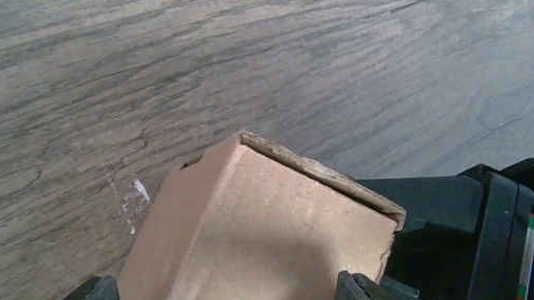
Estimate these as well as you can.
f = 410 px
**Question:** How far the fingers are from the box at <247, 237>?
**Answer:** About 1.5 cm

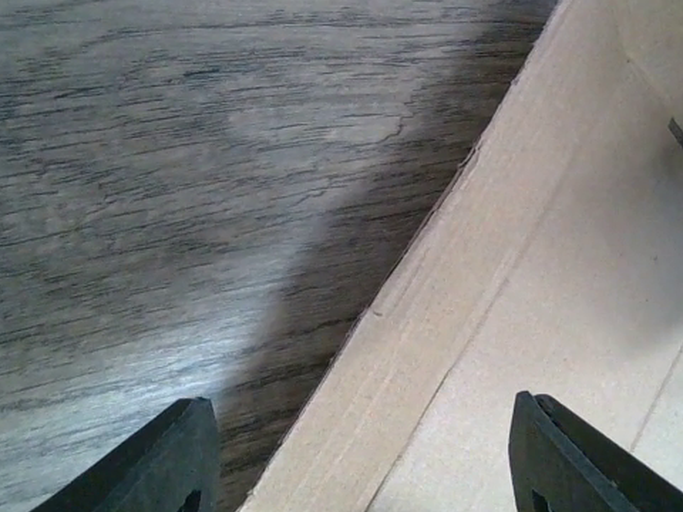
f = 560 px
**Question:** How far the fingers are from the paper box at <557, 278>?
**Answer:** About 10.4 cm

